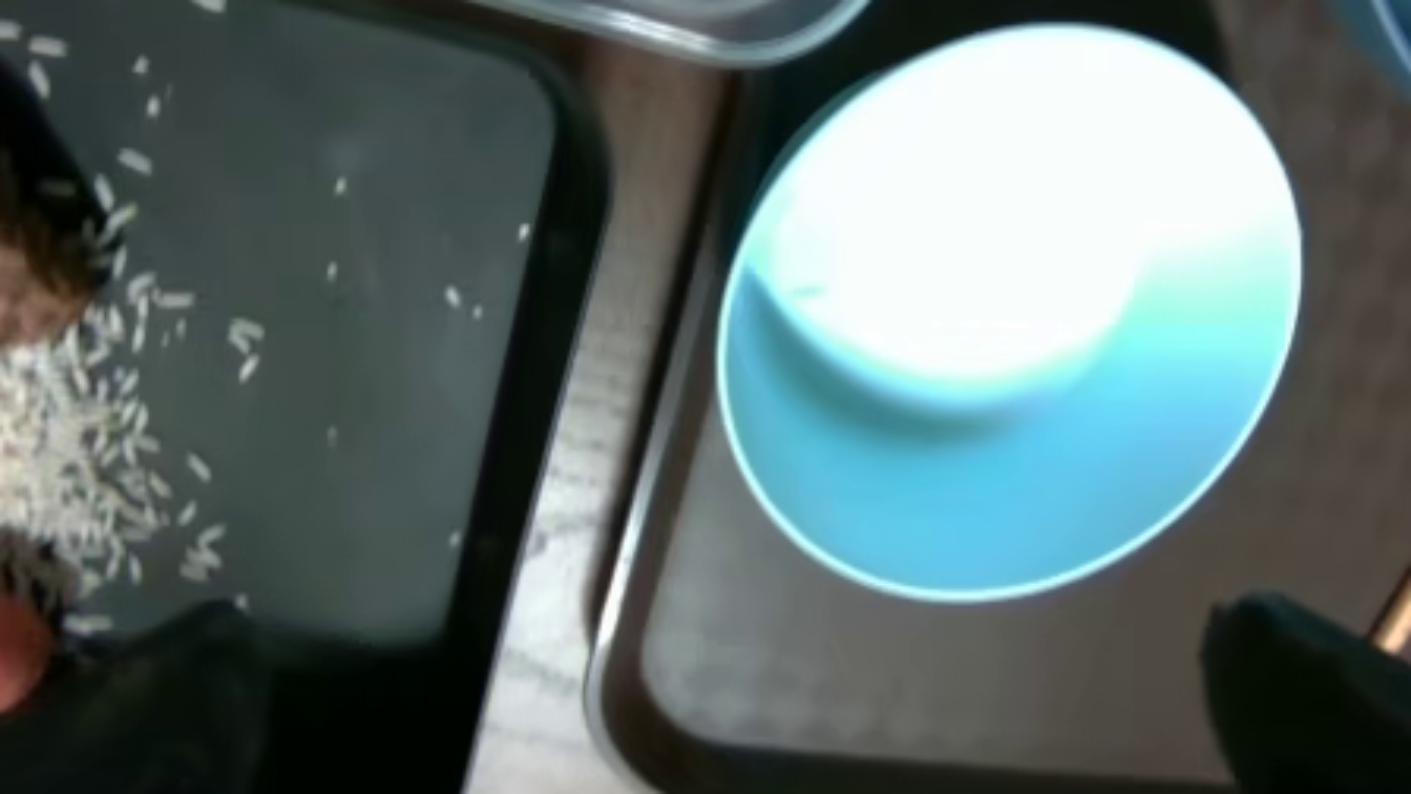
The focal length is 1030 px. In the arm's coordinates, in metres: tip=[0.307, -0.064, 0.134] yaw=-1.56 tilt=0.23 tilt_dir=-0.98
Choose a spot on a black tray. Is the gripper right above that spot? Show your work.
Black tray: at (376, 442)
Spot straight below the gripper: (613, 239)
Error right in the picture ≈ -0.054 m
Error up in the picture ≈ -0.044 m
Picture right, in the arm's axes = (cos(yaw), sin(yaw)) = (cos(-1.56), sin(-1.56)) = (0.011, -1.000)
Picture up, in the arm's axes = (-sin(yaw), cos(yaw)) = (1.000, 0.011)
Move = error right * picture right + error up * picture up = -0.054 * (0.011, -1.000) + (-0.044) * (1.000, 0.011) = (-0.045, 0.054) m
Goal = tip + move = (0.307, -0.064) + (-0.045, 0.054) = (0.262, -0.010) m
Length of the move = sqrt((-0.045)^2 + 0.054^2) = 0.070 m
Lined up (within 0.02 m)? 0.070 >= 0.02, so no
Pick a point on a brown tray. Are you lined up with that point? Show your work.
Brown tray: at (804, 697)
Spot straight below the gripper: (613, 239)
Error right in the picture ≈ 0.049 m
Error up in the picture ≈ -0.134 m
Picture right, in the arm's axes = (cos(yaw), sin(yaw)) = (cos(-1.56), sin(-1.56)) = (0.011, -1.000)
Picture up, in the arm's axes = (-sin(yaw), cos(yaw)) = (1.000, 0.011)
Move = error right * picture right + error up * picture up = 0.049 * (0.011, -1.000) + (-0.134) * (1.000, 0.011) = (-0.133, -0.050) m
Goal = tip + move = (0.307, -0.064) + (-0.133, -0.050) = (0.174, -0.114) m
Length of the move = sqrt((-0.133)^2 + (-0.050)^2) = 0.142 m
Lined up (within 0.02 m)? 0.142 >= 0.02, so no
